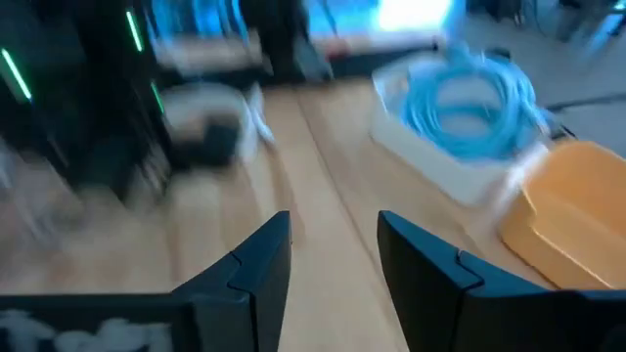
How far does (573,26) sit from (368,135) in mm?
3365

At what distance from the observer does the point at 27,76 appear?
18.0cm

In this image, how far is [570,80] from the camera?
2.30 metres

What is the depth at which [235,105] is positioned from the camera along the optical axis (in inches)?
18.13

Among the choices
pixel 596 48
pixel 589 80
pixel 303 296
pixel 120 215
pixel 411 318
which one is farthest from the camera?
pixel 596 48

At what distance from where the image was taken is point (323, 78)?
0.53m

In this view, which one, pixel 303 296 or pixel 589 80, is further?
pixel 589 80

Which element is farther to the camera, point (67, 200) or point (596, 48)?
point (596, 48)

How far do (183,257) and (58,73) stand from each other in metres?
0.19

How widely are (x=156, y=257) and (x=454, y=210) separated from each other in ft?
1.09

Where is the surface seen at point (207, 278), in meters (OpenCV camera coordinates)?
(-0.020, 0.021, 0.063)

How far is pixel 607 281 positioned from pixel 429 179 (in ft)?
0.66

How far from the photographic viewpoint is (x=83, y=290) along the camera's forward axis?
0.950ft

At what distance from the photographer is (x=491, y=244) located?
0.35 meters

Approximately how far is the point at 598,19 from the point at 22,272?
3976 mm

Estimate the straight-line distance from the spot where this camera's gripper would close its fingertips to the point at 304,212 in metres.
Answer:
0.26

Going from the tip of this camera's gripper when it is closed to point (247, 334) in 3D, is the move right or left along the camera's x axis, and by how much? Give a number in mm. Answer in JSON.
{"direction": "left", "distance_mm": 22}

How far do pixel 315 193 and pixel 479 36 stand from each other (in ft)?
9.87

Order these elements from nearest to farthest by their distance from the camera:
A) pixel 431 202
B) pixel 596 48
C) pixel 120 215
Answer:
pixel 120 215 → pixel 431 202 → pixel 596 48

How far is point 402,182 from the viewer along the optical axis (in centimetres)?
40.1

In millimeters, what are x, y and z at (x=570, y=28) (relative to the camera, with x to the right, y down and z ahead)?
(2252, -1262, 2727)

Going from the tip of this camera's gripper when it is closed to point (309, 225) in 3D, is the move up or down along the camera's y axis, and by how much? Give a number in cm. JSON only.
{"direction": "down", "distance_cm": 3.7}

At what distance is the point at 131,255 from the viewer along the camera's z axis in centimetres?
31.5

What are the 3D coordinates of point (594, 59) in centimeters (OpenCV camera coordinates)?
(229.4, -93.4, 255.0)

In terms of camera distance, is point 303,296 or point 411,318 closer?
point 411,318

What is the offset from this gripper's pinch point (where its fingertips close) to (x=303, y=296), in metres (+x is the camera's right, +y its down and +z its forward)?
(-0.017, 0.096, 0.190)

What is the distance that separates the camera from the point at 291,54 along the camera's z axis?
0.49m
